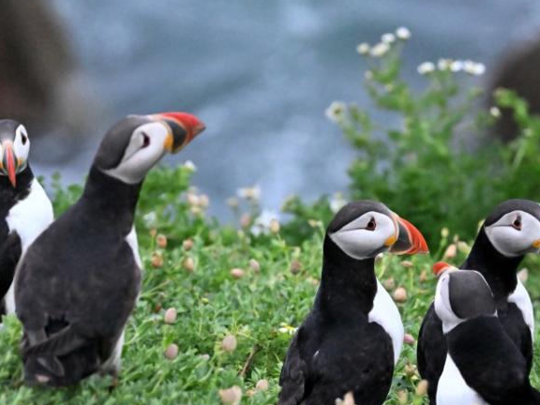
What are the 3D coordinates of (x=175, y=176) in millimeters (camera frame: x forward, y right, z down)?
(15138, -565, -154)

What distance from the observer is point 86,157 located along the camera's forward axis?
101ft

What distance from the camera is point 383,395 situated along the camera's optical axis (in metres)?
9.83

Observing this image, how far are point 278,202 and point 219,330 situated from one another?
61.3ft

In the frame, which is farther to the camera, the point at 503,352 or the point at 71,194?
the point at 71,194

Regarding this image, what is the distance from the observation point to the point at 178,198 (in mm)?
15684

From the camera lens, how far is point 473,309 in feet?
31.3

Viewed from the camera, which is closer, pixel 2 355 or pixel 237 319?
pixel 2 355

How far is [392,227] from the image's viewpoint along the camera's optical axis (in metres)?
9.65

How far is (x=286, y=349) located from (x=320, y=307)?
1551mm

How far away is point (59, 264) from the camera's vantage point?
8848 mm

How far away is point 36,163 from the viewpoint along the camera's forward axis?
30.7 meters

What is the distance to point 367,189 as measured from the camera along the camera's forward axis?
665 inches

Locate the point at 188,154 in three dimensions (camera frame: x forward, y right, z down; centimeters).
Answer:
(3275, -105, -63)

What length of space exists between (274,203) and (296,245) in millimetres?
13837

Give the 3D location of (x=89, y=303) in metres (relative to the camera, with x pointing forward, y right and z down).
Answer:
(8.71, -0.62, 0.35)

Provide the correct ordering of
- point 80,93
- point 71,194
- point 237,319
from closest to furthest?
point 237,319 < point 71,194 < point 80,93

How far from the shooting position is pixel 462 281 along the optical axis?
380 inches

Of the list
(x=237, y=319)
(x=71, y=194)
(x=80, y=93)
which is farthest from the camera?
(x=80, y=93)

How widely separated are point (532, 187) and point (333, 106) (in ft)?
4.86

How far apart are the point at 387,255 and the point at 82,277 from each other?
477 centimetres

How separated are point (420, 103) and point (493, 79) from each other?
11793 mm

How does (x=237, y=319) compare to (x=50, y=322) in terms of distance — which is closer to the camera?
(x=50, y=322)
